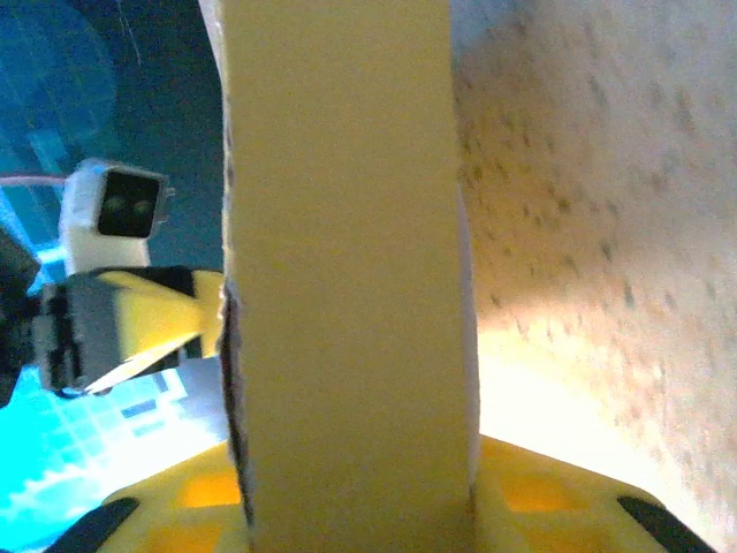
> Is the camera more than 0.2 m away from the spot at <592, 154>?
no
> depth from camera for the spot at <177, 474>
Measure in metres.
about 0.070 m
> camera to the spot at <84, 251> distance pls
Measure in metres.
about 0.259 m
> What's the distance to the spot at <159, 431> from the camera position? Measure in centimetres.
about 75.0 cm
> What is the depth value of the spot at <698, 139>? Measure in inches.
about 2.4 in
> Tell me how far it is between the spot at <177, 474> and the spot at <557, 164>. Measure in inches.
about 3.4 in
